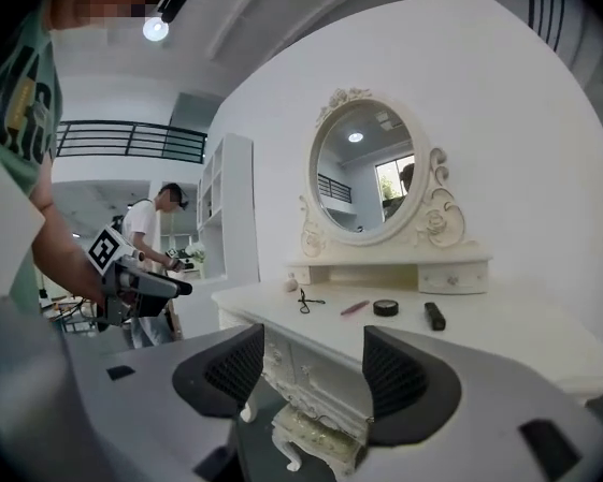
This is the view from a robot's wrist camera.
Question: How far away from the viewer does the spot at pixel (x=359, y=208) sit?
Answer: around 61.4 centimeters

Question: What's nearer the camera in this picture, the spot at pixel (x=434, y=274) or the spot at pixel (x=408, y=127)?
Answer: the spot at pixel (x=434, y=274)

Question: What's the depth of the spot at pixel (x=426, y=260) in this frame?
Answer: around 33.4 centimeters

